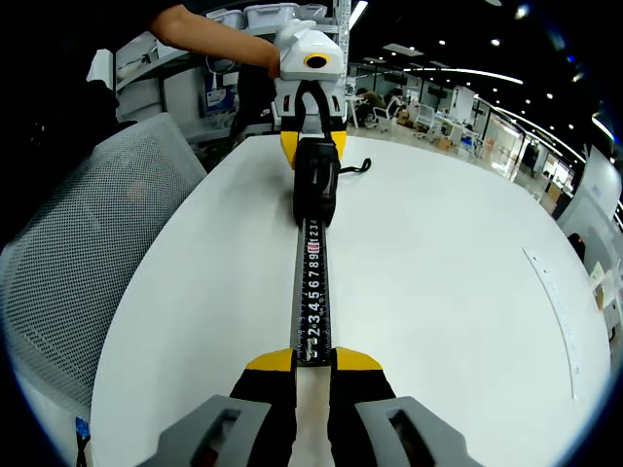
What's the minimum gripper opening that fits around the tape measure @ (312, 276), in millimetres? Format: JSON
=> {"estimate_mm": 26}
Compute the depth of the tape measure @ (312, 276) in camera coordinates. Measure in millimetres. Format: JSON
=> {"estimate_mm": 164}
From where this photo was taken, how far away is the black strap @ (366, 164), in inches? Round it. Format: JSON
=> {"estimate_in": 14}
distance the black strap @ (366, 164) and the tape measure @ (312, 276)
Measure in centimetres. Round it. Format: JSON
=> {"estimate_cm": 27}
